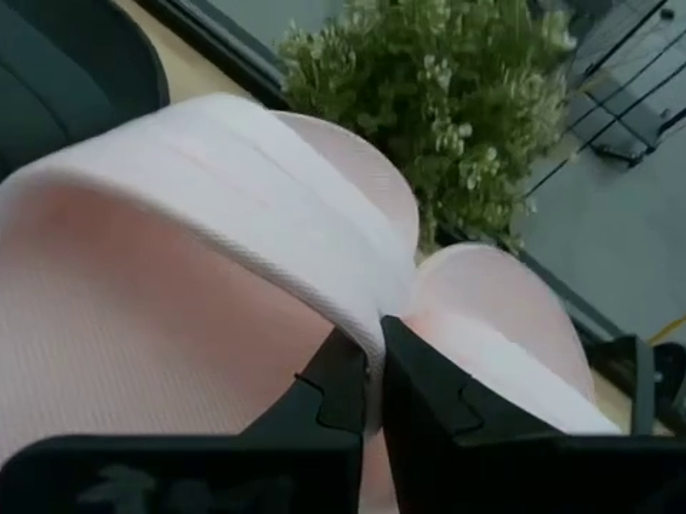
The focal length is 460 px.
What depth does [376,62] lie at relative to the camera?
241mm

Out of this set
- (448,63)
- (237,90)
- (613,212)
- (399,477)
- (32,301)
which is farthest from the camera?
(613,212)

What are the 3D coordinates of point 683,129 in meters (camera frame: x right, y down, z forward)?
(2.173, -0.817, 3.033)

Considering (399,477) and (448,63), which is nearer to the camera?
(399,477)

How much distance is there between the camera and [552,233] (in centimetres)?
198.4

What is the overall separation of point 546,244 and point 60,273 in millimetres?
2025

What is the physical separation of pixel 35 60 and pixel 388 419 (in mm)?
143

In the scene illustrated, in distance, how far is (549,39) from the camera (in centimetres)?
26.2

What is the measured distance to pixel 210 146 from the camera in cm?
12.0

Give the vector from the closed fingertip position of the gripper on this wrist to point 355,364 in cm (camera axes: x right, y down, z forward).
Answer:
(-0.4, -0.1, -3.0)

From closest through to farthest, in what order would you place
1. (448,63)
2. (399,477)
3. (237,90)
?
(399,477), (448,63), (237,90)

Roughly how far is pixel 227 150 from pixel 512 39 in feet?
0.632

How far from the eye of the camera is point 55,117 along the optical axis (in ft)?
0.421

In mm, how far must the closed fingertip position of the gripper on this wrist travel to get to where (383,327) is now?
12

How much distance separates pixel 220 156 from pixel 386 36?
6.10 inches

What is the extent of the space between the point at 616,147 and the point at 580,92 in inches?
14.22

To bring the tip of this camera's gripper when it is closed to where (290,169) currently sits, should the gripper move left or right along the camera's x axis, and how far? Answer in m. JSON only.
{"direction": "left", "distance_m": 0.021}

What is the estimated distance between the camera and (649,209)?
2.406m

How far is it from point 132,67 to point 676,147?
11.361 ft

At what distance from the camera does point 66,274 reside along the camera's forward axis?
12.0 centimetres

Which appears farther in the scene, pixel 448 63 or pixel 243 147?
pixel 448 63

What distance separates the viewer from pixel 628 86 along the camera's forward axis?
264.0cm

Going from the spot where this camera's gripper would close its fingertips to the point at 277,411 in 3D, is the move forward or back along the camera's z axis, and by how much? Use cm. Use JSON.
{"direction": "back", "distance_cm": 4.7}

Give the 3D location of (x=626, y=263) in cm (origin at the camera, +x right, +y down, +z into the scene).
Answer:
(125.5, 2.9, 209.6)

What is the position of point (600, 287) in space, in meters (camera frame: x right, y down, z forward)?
(1.058, 0.127, 1.941)

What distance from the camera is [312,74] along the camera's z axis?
0.251 meters

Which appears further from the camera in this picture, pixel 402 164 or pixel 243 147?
pixel 402 164
